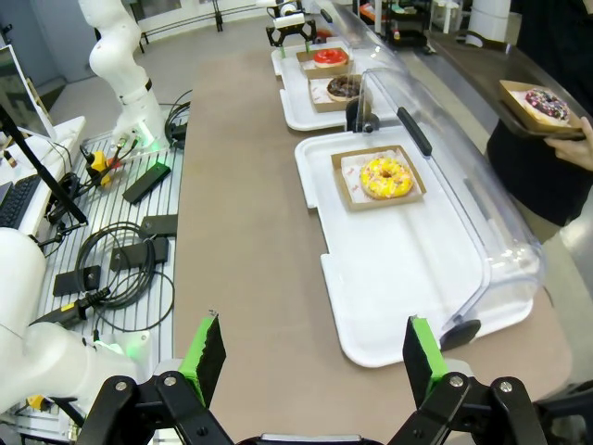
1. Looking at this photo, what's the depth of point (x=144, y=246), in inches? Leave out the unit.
29.2
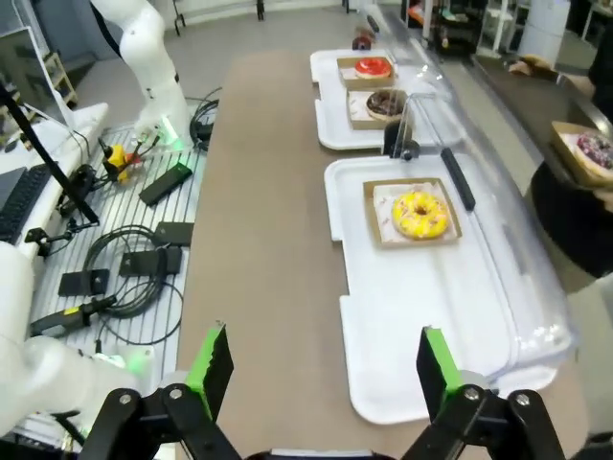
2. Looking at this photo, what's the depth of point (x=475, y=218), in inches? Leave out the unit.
13.4
